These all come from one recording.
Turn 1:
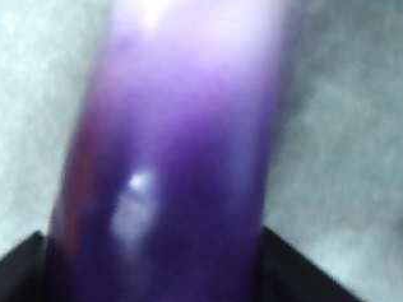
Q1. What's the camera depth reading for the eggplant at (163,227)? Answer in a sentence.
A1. The depth of the eggplant at (163,227) is 93 mm.

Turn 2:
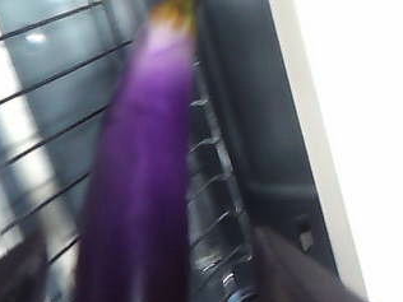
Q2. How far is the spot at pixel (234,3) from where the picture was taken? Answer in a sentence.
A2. Relative to the camera, the spot at pixel (234,3) sits at a depth of 323 mm.

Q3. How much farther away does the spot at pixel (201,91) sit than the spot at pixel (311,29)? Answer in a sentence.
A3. Behind the spot at pixel (311,29), at a greater camera distance, sits the spot at pixel (201,91), by 168 mm.

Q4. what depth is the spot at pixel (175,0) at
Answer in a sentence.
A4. Looking through the camera, the spot at pixel (175,0) is about 272 mm away.

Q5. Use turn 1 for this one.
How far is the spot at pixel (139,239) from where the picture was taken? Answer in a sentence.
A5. The range from the camera to the spot at pixel (139,239) is 93 mm.

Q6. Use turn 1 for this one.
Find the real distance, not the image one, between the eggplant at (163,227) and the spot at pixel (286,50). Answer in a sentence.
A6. The actual distance between the eggplant at (163,227) and the spot at pixel (286,50) is close to 44 mm.

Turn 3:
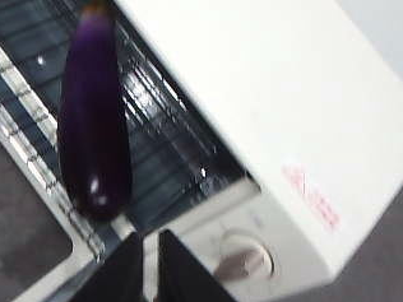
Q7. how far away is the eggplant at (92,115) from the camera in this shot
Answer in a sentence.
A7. The eggplant at (92,115) is at a depth of 396 mm.

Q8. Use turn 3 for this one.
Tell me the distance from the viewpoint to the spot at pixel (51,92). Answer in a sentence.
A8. The distance from the camera to the spot at pixel (51,92) is 479 mm.

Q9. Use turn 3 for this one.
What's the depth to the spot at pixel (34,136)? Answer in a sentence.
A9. The distance from the camera to the spot at pixel (34,136) is 467 mm.

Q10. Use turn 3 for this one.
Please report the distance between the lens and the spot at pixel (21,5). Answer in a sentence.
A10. Seen from the camera, the spot at pixel (21,5) lies at a depth of 494 mm.

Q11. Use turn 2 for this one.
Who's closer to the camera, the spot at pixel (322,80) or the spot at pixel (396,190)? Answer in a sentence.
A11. Between the spot at pixel (322,80) and the spot at pixel (396,190), the one more in the foreground is the spot at pixel (322,80).

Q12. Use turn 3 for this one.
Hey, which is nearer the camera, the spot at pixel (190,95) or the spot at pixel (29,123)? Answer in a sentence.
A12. Weighing the spot at pixel (190,95) against the spot at pixel (29,123) for camera distance, the nearer is the spot at pixel (190,95).

